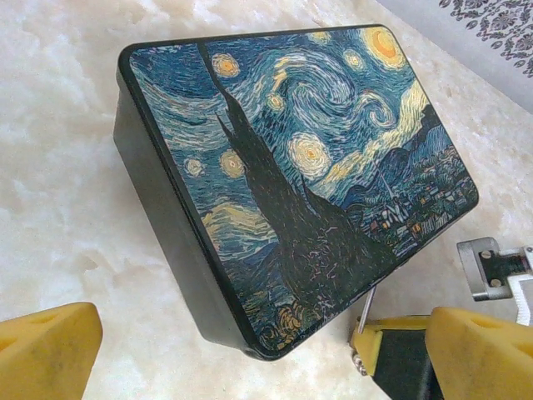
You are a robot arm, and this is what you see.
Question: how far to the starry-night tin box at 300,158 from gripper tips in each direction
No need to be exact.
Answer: The starry-night tin box at 300,158 is 0.02 m to the right, 0.01 m up and 0.12 m forward.

